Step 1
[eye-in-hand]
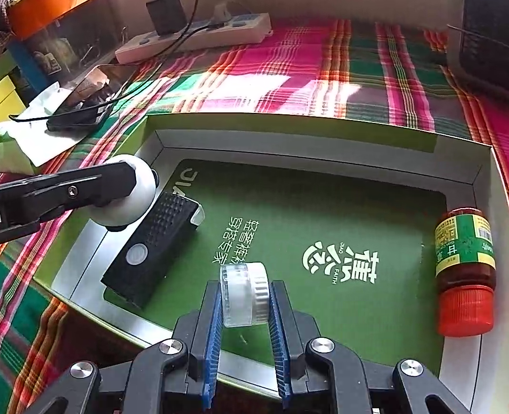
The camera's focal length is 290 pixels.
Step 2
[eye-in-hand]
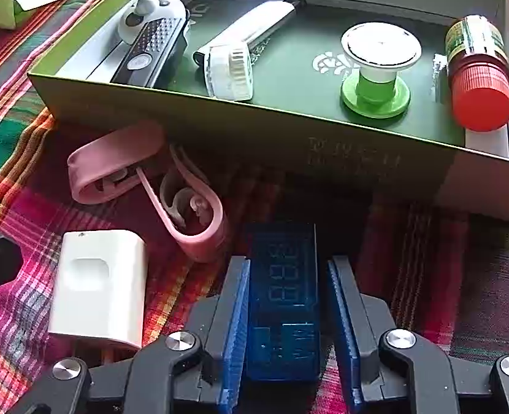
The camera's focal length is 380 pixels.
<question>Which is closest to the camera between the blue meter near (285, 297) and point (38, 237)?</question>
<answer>The blue meter near (285, 297).</answer>
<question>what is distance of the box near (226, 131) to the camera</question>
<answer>14.4 cm.</answer>
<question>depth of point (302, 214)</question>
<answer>14.4 cm.</answer>
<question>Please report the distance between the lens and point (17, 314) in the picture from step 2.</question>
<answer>13.6 cm.</answer>
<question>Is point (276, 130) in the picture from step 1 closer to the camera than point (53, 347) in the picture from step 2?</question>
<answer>Nope.</answer>
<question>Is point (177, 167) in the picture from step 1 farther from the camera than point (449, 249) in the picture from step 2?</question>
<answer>Yep.</answer>
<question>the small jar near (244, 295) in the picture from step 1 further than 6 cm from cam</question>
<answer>Yep.</answer>
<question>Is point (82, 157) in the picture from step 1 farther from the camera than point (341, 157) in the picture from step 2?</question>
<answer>Yep.</answer>
